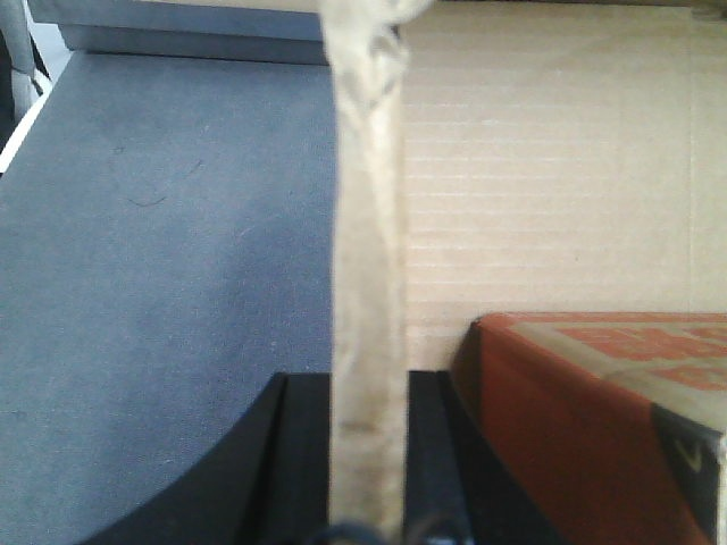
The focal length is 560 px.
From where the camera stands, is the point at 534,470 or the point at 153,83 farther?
the point at 153,83

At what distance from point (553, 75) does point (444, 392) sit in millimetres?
205

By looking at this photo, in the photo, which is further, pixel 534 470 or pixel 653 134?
pixel 653 134

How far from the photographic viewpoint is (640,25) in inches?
10.32

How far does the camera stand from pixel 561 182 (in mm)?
257

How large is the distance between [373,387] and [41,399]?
0.50 meters

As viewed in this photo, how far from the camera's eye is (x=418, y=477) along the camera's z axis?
0.07 m

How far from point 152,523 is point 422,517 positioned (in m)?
0.03

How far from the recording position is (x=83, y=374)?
0.50 m

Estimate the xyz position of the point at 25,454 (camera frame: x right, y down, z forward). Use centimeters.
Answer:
(-25.7, 16.5, 45.1)

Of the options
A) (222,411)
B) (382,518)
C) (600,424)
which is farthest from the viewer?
(222,411)

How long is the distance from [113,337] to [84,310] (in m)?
0.04

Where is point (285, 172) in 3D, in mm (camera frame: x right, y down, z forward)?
(-75, -90, 668)

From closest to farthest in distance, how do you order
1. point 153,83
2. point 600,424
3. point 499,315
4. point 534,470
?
point 600,424 → point 534,470 → point 499,315 → point 153,83

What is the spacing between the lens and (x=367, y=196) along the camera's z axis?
7.3 cm

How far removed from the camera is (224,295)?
0.56 meters

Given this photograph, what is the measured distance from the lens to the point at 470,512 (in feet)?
0.23

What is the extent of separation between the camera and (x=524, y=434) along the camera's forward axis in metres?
0.19

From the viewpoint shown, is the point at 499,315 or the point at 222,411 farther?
the point at 222,411

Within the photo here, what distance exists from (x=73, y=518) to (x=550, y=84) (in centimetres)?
44.3

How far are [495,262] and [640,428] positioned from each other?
0.414 ft

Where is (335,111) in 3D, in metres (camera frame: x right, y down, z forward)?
(-0.018, -0.178, 0.736)

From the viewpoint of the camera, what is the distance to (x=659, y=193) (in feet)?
0.86
